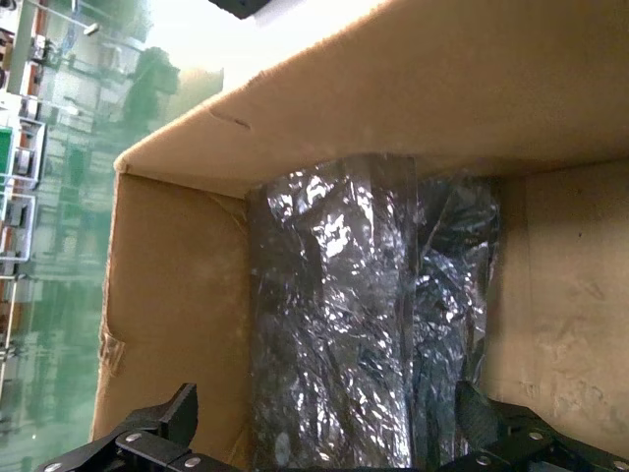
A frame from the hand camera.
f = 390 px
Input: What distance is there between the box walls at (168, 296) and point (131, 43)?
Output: 3831 mm
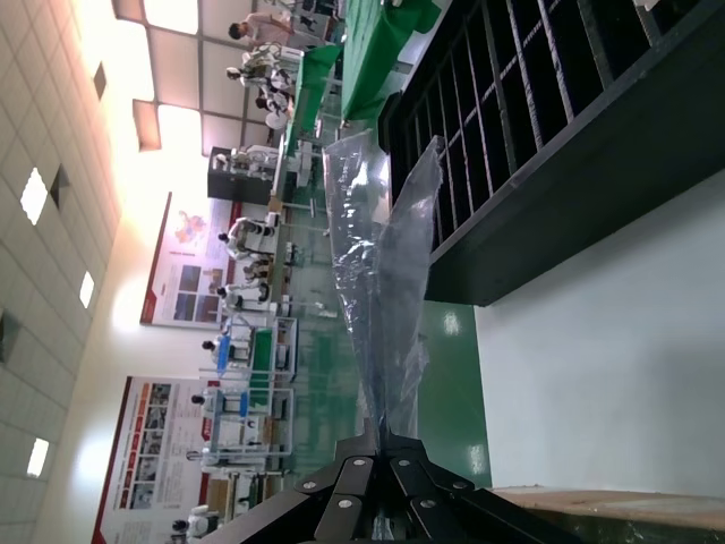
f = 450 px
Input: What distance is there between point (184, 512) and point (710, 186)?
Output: 7663 mm
